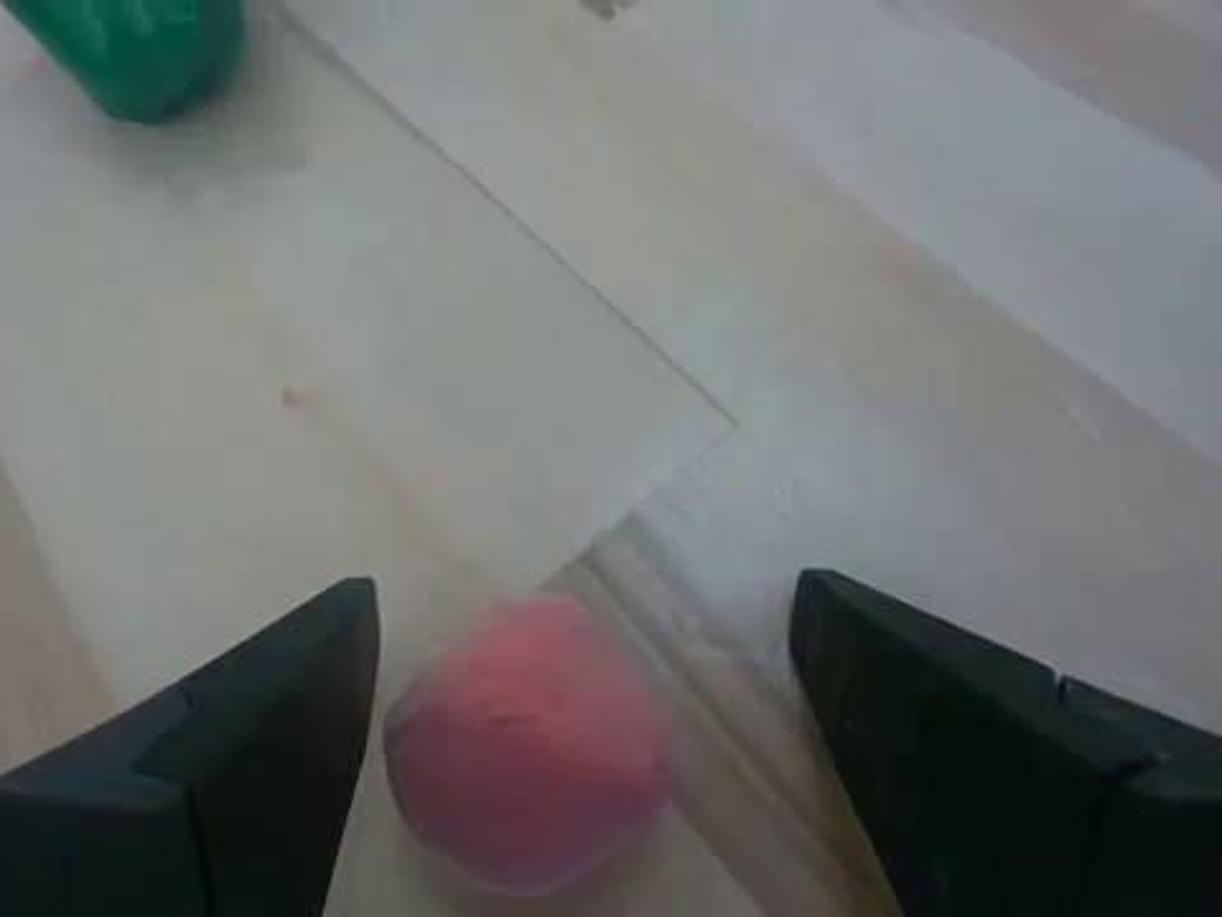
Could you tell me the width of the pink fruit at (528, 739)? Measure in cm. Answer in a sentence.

In reality, the pink fruit at (528, 739) is 3.1cm wide.

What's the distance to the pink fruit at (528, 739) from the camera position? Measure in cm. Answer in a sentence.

The range from the camera to the pink fruit at (528, 739) is 9.0cm.

